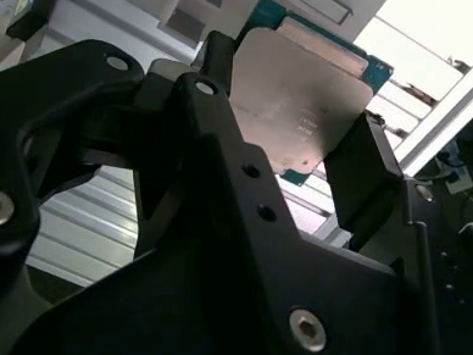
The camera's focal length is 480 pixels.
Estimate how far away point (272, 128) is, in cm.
14.9
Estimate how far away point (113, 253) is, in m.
0.546
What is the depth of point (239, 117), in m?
0.147
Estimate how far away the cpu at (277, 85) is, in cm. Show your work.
True size: about 4.1 cm
Edge pixels: (234, 60), (348, 128)
Size in the image = sqrt((348 - 234)^2 + (128 - 60)^2) = 133 px
Depth = focal length * true size / size in the image = 480 * 4.1 / 133 = 14.8 cm
